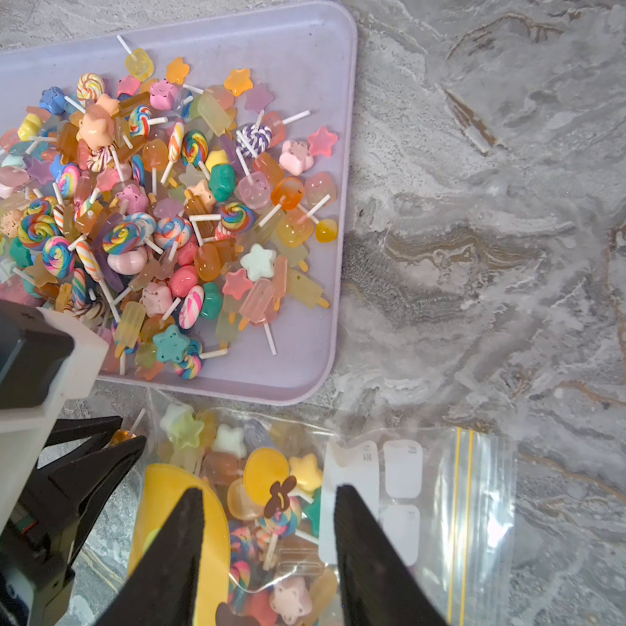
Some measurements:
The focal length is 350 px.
[INFO] hand lateral shift for the lilac tray near (322, 81): Right: 4 centimetres.
[INFO] the lilac tray near (322, 81) depth from viewpoint: 26 centimetres.
[INFO] wrist-cam vertical offset from the tool axis to the lilac tray near (322, 81): Up: 11 centimetres.
